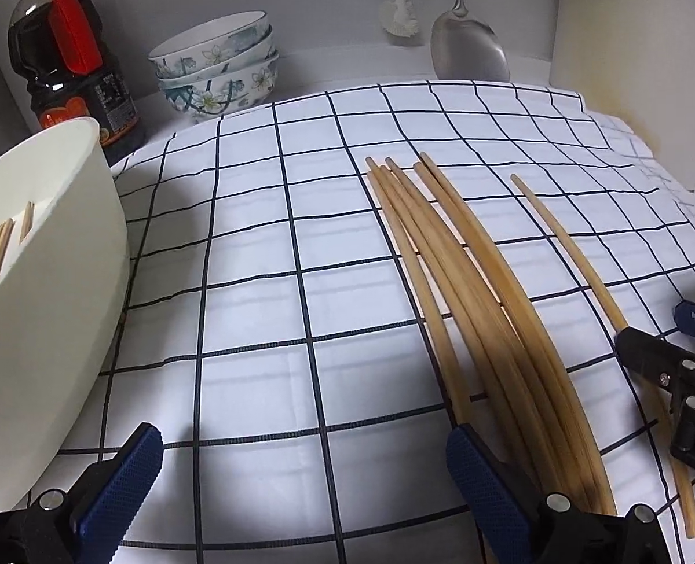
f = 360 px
camera range to the dark sauce bottle @ <73, 68>:
206 mm
depth to the single chopstick @ <600, 290>:
157 mm
distance from the single chopstick @ <600, 290> to the dark sauce bottle @ <73, 68>:
428 mm
farther of the checked cloth @ <259, 288> and the metal spatula @ <470, 51>:
The metal spatula
direct distance the checked cloth @ <259, 288>–the metal spatula @ <470, 51>:
327 mm
camera-to-spot at pixel <76, 402> distance:
106 mm
Euclidean the spot at pixel <76, 402>–the spot at pixel <131, 64>:
383 mm
